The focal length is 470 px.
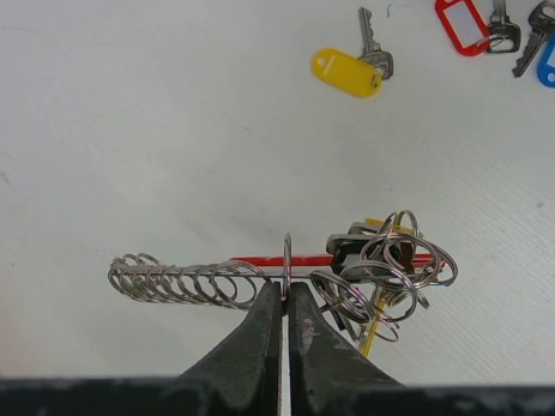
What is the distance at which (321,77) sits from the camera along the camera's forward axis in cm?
31.7

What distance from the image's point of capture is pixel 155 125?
33.2 centimetres

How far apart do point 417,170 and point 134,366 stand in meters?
0.230

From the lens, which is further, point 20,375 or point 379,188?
point 20,375

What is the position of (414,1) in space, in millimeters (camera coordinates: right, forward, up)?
(91, 314, 137)

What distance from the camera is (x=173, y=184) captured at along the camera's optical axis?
32.6 centimetres

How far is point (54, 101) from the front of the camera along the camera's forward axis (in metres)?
0.347

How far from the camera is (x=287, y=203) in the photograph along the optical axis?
0.312 m

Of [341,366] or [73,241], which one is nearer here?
[341,366]

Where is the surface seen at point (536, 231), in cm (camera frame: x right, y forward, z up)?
(16.2, 28.5, -1.5)

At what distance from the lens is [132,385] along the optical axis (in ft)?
0.111

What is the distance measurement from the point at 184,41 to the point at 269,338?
0.288 meters

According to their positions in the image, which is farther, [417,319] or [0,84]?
[0,84]

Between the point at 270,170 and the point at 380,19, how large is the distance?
12.5 centimetres

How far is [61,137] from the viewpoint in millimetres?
342

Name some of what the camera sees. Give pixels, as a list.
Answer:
- coiled chain [184,281]
- keyring [382,271]

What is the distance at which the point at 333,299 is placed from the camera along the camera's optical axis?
4.98 inches

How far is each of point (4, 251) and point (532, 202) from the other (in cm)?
36.3
